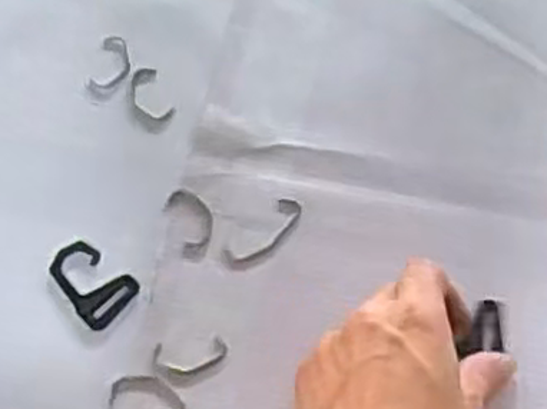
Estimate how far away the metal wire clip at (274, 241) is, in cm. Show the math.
Edge pixels: (229, 265), (300, 203)
Real span ~ 4.5 cm
Apparent span = sqrt((300 - 229)**2 + (265 - 203)**2) = 94 px
Focal length ~ 1000 px
Distance from the camera = focal length * real span / apparent span = 1000 * 4.5 / 94 = 47.9 cm
